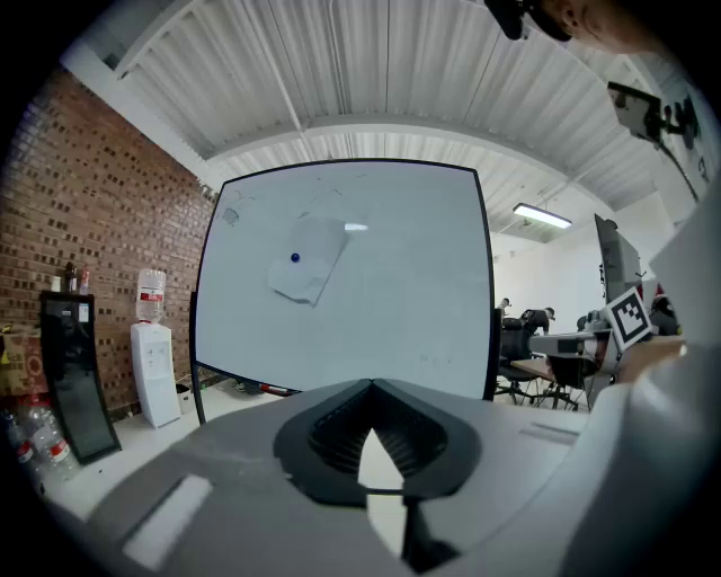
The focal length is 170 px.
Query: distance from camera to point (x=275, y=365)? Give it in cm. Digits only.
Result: 49.4
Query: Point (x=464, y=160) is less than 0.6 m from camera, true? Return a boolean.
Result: False
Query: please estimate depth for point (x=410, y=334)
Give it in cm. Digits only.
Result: 47.1
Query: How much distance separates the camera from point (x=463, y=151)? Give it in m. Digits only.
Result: 1.121
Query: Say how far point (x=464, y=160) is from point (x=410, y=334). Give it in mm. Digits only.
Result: 1745
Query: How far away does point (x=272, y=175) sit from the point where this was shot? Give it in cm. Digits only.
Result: 55.5
